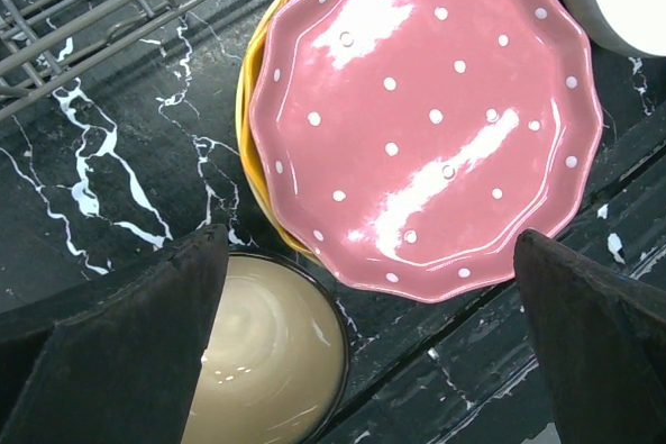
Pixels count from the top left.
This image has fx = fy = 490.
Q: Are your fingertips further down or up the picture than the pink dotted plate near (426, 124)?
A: down
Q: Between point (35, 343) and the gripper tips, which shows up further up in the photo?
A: the gripper tips
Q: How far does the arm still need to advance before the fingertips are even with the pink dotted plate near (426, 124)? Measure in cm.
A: 11.6
